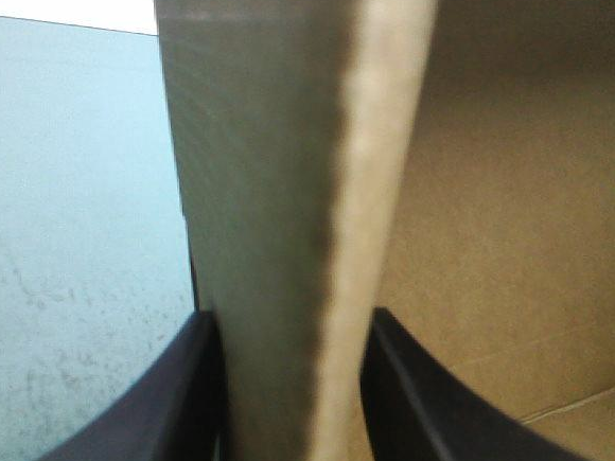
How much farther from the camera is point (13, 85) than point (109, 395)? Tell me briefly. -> Point (13, 85) is farther by 4.1 inches.
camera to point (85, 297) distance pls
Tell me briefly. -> Close to 14.4 inches.
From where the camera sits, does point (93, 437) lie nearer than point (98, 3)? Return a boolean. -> true
